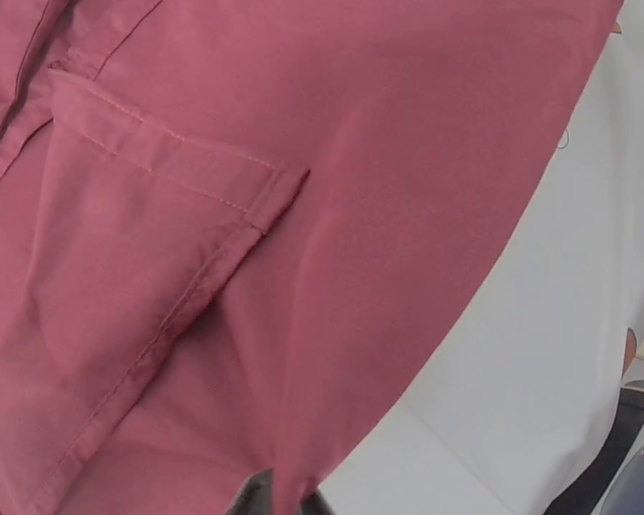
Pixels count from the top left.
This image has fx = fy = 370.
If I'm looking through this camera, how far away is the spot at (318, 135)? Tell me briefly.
Measured from the camera, the spot at (318, 135) is 162 mm away.
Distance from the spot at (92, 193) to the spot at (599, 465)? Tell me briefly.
The 3D distance between the spot at (599, 465) and the spot at (92, 193) comes to 327 mm.
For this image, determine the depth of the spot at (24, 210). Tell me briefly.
The z-distance from the camera to the spot at (24, 210) is 143 mm.
